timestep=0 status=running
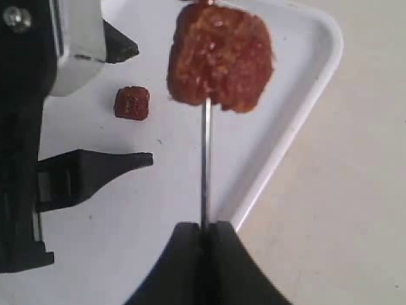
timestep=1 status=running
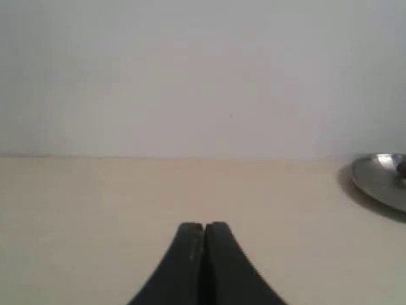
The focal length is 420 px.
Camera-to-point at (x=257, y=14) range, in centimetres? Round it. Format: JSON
{"answer_cm": 60}
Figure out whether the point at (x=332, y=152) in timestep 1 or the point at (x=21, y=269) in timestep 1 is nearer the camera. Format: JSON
{"answer": "point at (x=21, y=269) in timestep 1"}
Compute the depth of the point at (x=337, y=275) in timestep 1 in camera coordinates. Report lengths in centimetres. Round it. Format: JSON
{"answer_cm": 47}
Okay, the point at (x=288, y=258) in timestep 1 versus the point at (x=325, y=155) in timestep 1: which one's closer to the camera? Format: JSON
{"answer": "point at (x=288, y=258) in timestep 1"}
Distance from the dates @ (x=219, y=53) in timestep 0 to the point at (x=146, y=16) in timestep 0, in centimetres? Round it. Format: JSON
{"answer_cm": 24}
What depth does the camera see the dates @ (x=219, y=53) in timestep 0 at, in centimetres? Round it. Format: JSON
{"answer_cm": 9}
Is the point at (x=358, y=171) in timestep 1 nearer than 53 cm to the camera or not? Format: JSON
{"answer": false}
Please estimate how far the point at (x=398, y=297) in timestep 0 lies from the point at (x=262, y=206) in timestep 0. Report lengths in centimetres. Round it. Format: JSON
{"answer_cm": 8}
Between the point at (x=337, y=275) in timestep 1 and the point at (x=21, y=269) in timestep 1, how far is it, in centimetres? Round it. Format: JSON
{"answer_cm": 34}
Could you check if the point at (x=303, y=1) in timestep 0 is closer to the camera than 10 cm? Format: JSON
{"answer": false}
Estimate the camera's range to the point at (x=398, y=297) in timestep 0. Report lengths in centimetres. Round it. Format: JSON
{"answer_cm": 21}
